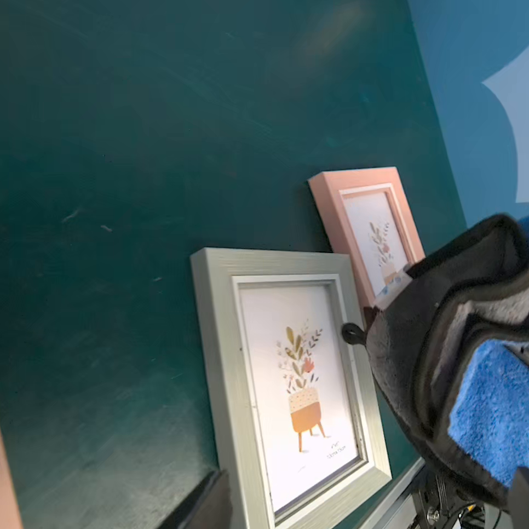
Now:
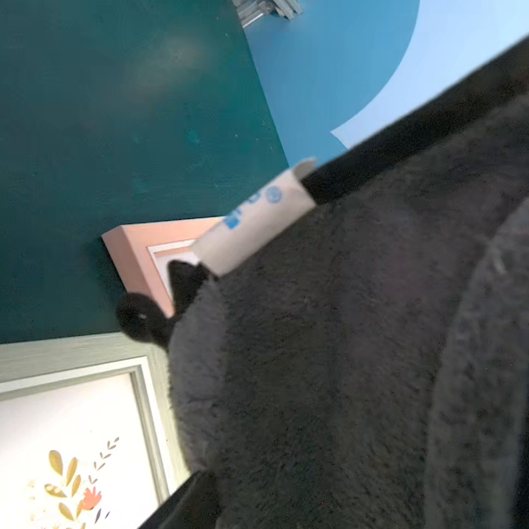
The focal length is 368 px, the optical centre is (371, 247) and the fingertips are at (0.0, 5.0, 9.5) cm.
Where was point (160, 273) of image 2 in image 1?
[345, 212]
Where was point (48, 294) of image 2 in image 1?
[279, 220]
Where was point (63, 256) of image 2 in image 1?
[285, 193]
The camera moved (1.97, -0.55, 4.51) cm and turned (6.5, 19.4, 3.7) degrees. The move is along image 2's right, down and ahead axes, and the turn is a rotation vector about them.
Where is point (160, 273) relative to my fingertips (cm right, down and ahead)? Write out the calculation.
In image 1: (345, 212)
Lens distortion: small
Without the rotation = (345, 212) rotated by (-6.5, -19.4, -3.7) degrees = (211, 259)
Shift in x = 211 - 160 = 51 px
Pixels from centre = 211 - 371 = -160 px
Depth = (focal length * move right - pixels from centre * move ahead) / shift = (368 * 1.97 - (-160) * 4.51) / 51 = (724.96 - (-721.6)) / 51 = 1446.56 / 51 = 28.4 cm
Right of the camera = (x - centre x) * depth / focal length = (160 - 371) * 28.4 / 368 = -16.3 cm
Down from the camera = (y - centre y) * depth / focal length = (273 - 247) * 28.4 / 368 = 2.0 cm
From the fingertips = (right, down, depth) - fingertips = (-16.3, 2.0, 28.4) - (0.0, 5.0, 9.5) = (-16.3, -3.0, 18.9) cm
Between the fingers? no
